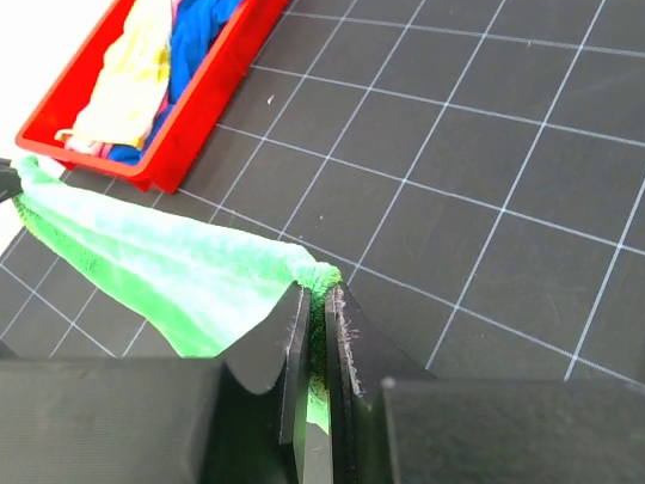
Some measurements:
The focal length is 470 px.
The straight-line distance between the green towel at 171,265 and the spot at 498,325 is 319 mm.
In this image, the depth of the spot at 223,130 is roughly 651 mm.
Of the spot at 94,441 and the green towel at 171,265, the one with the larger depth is the green towel at 171,265.
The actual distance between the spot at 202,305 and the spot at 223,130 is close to 510 mm.
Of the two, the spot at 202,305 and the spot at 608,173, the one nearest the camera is the spot at 202,305.
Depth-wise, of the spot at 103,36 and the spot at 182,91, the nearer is the spot at 182,91.
